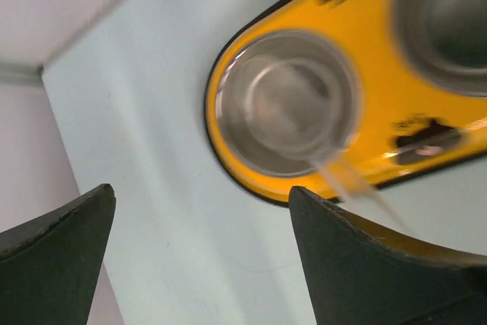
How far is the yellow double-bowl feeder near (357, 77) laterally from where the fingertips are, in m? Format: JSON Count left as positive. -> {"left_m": -0.14}
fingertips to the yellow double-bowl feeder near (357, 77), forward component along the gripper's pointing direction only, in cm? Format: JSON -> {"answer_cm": 14}
